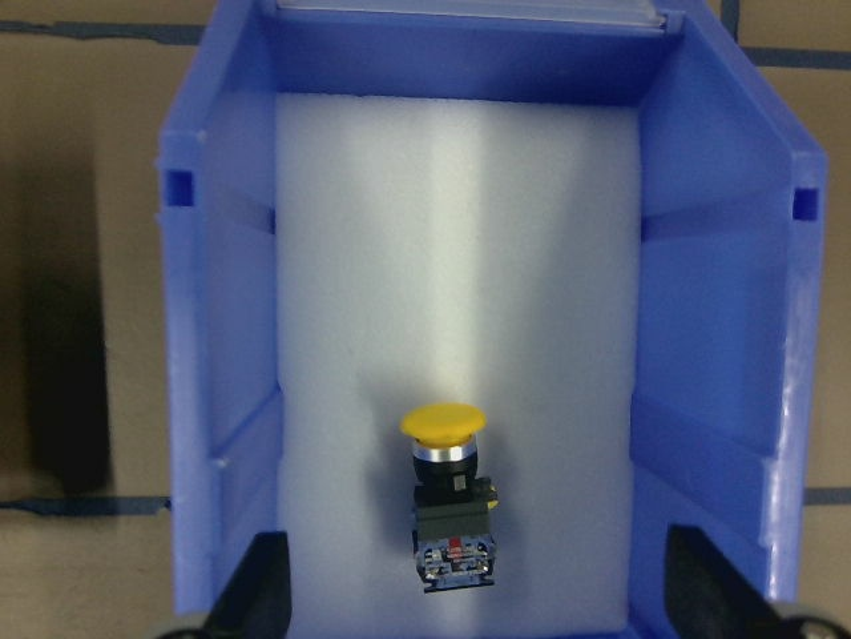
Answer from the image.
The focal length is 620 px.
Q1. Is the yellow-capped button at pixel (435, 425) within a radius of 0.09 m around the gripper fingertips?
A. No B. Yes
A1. A. No

